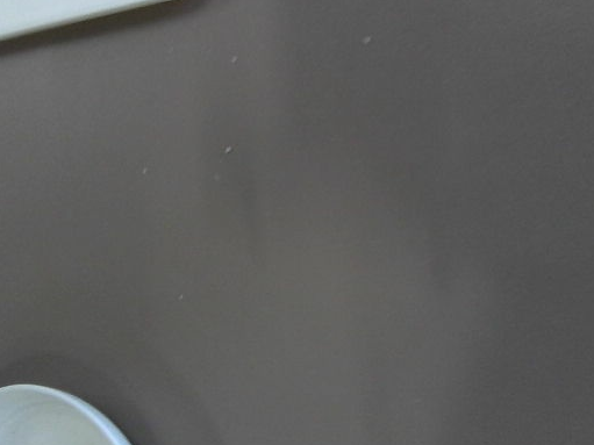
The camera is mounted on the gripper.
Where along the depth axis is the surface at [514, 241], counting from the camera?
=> 250 millimetres
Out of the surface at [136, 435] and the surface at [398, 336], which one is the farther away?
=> the surface at [136, 435]
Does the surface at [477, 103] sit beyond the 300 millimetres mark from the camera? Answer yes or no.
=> no
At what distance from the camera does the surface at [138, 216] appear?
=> 332 millimetres
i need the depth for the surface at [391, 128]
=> 270 millimetres
